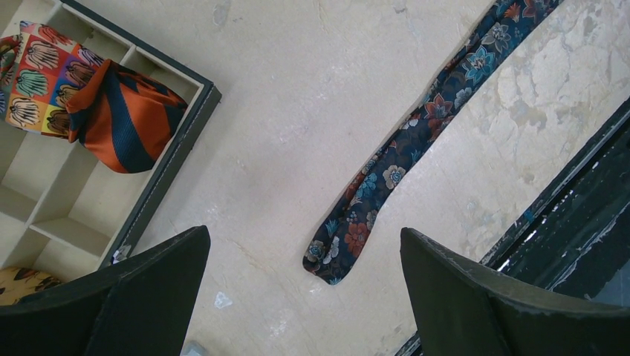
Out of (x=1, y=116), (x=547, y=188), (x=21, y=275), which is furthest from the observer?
(x=547, y=188)

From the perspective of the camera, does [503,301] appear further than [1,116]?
No

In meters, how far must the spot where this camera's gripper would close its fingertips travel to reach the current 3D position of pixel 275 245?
0.18

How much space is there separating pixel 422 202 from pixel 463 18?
199mm

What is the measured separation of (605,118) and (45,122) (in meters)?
0.54

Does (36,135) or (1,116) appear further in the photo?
(36,135)

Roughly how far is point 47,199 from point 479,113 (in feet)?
1.33

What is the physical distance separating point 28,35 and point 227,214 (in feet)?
0.64

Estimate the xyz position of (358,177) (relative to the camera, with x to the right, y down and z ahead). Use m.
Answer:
(0.040, -0.002, 0.325)

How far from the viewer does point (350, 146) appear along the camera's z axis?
0.33 meters

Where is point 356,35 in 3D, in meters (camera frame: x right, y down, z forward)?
(0.037, -0.144, 0.320)

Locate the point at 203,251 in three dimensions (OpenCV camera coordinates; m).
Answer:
(-0.051, 0.032, 0.139)

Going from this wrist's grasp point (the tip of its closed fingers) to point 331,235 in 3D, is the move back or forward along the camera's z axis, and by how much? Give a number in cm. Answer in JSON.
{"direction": "forward", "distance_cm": 16.7}

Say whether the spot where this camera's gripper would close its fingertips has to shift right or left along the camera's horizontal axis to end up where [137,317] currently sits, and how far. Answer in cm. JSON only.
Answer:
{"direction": "left", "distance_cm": 4.3}

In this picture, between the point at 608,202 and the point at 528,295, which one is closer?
the point at 528,295

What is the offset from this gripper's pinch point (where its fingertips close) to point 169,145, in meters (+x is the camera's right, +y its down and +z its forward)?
(-0.112, -0.051, 0.106)

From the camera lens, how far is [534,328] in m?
0.06

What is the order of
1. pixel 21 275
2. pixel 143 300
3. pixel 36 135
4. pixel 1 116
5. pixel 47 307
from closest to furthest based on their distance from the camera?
pixel 47 307
pixel 143 300
pixel 1 116
pixel 21 275
pixel 36 135

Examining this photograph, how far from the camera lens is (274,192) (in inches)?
12.50

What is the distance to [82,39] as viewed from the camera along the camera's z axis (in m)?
0.27

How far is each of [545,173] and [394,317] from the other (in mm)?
236

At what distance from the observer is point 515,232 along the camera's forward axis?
1.179ft

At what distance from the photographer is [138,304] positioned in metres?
0.09

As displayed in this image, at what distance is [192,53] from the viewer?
299mm

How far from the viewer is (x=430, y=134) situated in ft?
1.08

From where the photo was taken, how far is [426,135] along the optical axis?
0.33 meters

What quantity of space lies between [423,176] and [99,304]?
31.2 cm
